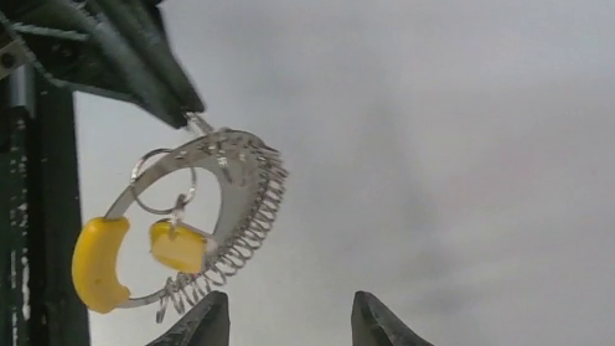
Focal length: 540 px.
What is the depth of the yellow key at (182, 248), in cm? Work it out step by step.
Real size ≈ 2.2 cm
Edge pixels: (150, 238), (203, 256)
Size in pixels = sqrt((203 - 150)^2 + (256 - 238)^2) = 56 px
Distance from the camera = focal length * real size / size in pixels = 540 * 2.2 / 56 = 21.2 cm
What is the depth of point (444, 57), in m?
0.474
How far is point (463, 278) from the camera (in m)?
0.396
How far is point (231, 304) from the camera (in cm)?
38.1
